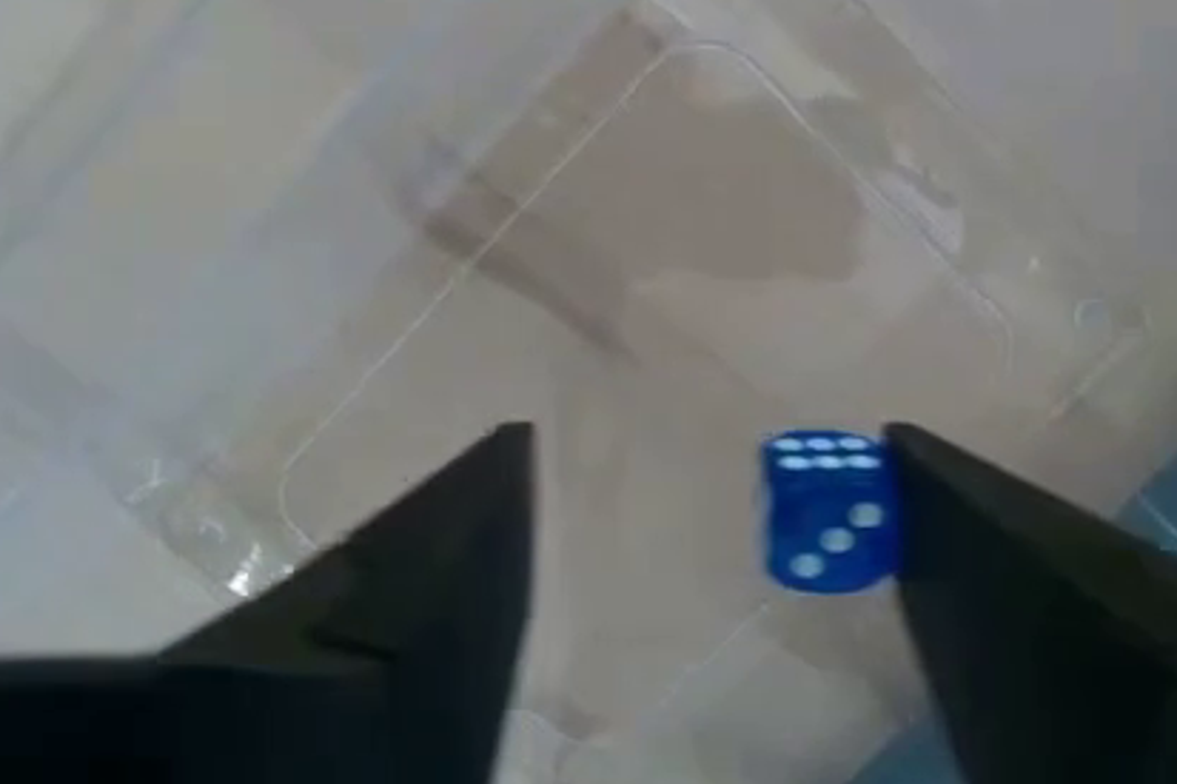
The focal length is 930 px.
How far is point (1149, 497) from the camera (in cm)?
22.6
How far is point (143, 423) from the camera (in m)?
0.215
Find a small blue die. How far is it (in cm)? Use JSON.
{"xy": [836, 548], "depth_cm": 9.7}
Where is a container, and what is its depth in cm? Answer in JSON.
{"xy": [671, 126], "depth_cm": 20.1}
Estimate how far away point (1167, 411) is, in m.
0.220
